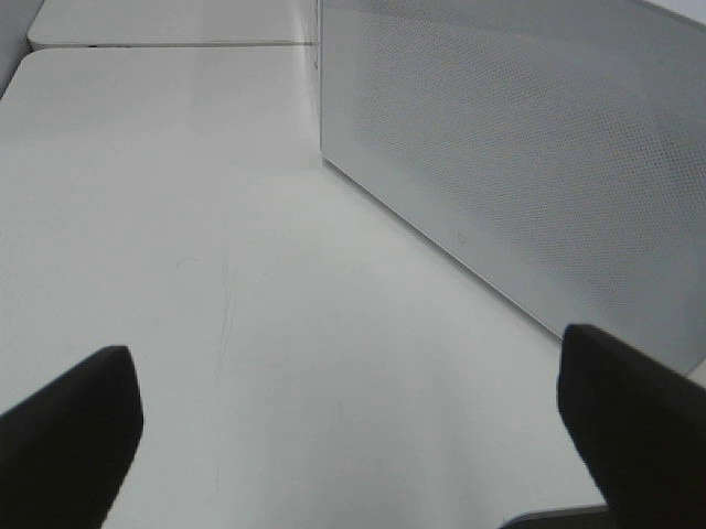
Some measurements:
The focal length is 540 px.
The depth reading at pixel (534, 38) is 30.4 centimetres.
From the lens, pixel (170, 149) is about 54.6 centimetres away.
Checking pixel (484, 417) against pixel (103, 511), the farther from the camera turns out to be pixel (484, 417).
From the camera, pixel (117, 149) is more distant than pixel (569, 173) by 21.3 centimetres.
